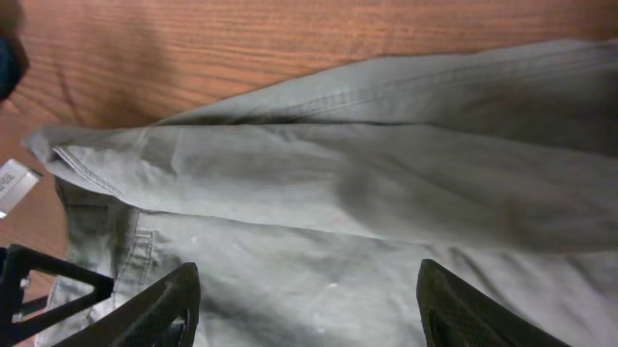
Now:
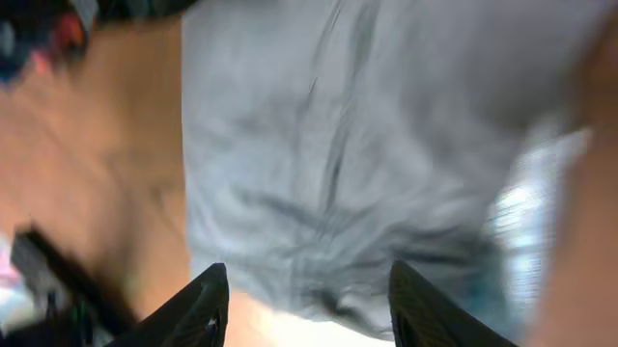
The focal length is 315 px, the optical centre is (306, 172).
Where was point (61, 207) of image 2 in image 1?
out of view
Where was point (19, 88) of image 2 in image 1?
out of view
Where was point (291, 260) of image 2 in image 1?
out of view
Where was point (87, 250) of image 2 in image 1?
out of view
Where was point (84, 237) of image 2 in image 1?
out of view
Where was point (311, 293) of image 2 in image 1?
out of view
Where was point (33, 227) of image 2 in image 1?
out of view
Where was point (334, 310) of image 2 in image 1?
out of view
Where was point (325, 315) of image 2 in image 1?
out of view
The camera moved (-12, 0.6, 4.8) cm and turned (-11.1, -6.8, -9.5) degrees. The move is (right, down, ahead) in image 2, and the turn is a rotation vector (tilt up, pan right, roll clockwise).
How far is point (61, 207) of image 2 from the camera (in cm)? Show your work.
In image 1: out of view, so can't triangulate
Depth by eye ≈ 43.5 cm
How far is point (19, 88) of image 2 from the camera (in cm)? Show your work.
In image 1: out of view, so can't triangulate
Depth by eye ≈ 47.9 cm
